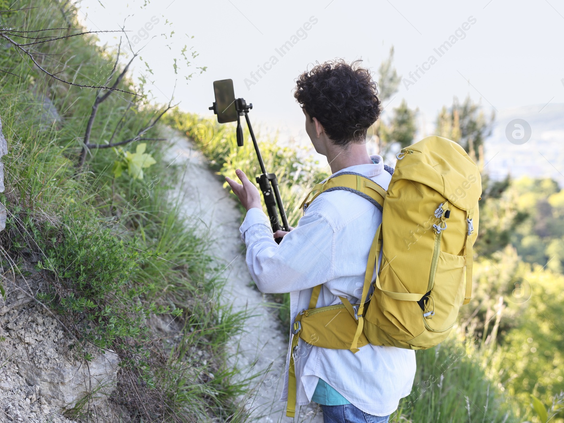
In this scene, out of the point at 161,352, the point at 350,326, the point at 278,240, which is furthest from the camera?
the point at 161,352

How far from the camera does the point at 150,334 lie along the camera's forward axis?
272cm

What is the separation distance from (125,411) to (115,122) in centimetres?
308

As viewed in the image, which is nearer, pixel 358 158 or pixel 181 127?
pixel 358 158

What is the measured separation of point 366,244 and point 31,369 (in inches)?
68.3

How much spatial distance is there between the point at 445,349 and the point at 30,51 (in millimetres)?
4473

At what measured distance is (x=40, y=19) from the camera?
12.3 ft

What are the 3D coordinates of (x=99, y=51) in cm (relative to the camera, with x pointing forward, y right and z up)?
(457, -202, 177)

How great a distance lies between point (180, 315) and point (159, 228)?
3.03 feet

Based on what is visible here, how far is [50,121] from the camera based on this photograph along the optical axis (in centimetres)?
317

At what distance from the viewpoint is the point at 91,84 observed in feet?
12.5

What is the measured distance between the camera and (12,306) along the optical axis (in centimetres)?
205

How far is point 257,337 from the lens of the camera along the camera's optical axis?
3.86 m

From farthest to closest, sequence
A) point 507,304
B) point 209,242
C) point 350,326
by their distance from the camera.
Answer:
point 507,304
point 209,242
point 350,326

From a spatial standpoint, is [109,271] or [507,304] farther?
[507,304]

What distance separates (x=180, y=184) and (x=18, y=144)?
2.54m

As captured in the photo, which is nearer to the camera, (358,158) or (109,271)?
(358,158)

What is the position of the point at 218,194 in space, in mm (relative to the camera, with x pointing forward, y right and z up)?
(5467, -832, 230)

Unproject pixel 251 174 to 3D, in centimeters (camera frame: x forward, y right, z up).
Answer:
(535, -39, 48)

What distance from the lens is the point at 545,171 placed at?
24162mm

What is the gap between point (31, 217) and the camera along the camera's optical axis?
223 cm

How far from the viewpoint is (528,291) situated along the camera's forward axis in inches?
908

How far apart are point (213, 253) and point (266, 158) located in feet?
5.78
